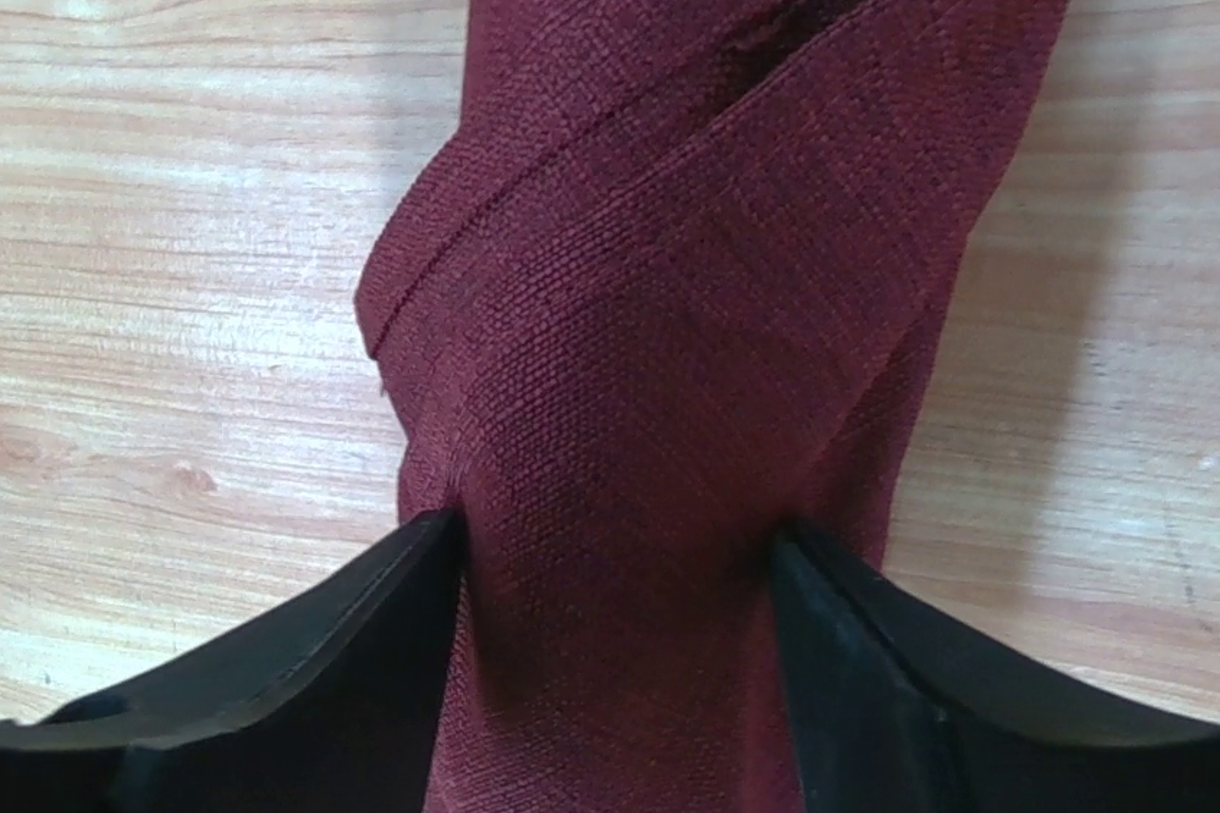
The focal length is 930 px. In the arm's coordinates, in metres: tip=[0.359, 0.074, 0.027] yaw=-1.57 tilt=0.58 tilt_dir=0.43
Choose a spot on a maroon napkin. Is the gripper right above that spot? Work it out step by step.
Maroon napkin: pixel (658, 283)
Going straight down, the gripper lands at: (613, 533)
Error right in the picture ≈ 0.012 m
Error up in the picture ≈ 0.045 m
Picture right, in the arm's axes = (cos(yaw), sin(yaw)) = (cos(-1.57), sin(-1.57)) = (0.001, -1.000)
Picture up, in the arm's axes = (-sin(yaw), cos(yaw)) = (1.000, 0.001)
Move = error right × picture right + error up × picture up = 0.012 × (0.001, -1.000) + 0.045 × (1.000, 0.001) = (0.045, -0.012) m
Goal = tip + move = (0.359, 0.074) + (0.045, -0.012) = (0.404, 0.062) m
Length of the move = √(0.045² + (-0.012)²) = 0.047 m
Lined up (within 0.02 m)? 0.047 ≥ 0.02, so no
